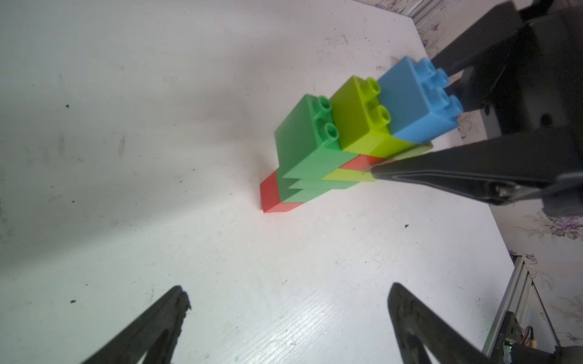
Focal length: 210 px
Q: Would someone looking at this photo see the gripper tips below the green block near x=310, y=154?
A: Yes.
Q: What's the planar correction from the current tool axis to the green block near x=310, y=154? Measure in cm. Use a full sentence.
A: Aligning the claw with the green block near x=310, y=154 in the tool frame takes 1.1cm right and 5.2cm up.
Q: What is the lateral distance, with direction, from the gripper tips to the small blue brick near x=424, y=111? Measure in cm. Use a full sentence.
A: Relative to the jaws, the side-to-side position of the small blue brick near x=424, y=111 is 5.9cm right.
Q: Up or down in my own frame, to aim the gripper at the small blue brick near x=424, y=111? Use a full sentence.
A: To aim directly at the small blue brick near x=424, y=111, the end effector must shift, in its own frame, up.
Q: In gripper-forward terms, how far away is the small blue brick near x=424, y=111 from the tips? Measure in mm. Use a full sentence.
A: Ignoring sideways offset, the small blue brick near x=424, y=111 is ahead of the fingertips along the gripper's axis by 30mm.
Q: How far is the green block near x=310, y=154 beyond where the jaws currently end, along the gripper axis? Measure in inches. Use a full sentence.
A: The approach-axis offset between the TCP and the green block near x=310, y=154 is 1.3in.
